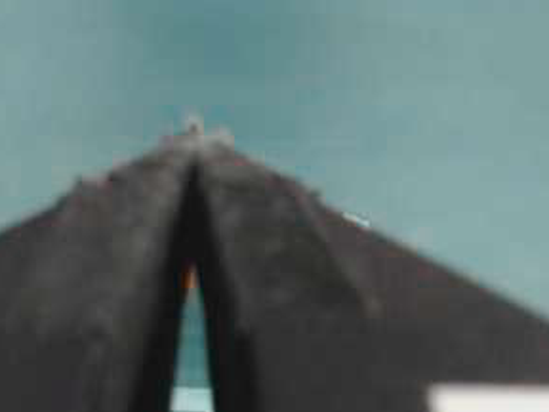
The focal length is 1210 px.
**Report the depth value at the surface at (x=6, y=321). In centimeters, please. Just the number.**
7.4

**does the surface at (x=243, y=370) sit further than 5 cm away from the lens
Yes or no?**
Yes

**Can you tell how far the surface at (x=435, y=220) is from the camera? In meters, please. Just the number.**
0.583

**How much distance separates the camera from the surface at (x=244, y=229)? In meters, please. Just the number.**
0.093

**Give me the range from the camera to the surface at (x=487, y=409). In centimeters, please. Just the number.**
6.8

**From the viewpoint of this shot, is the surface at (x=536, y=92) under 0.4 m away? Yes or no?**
No

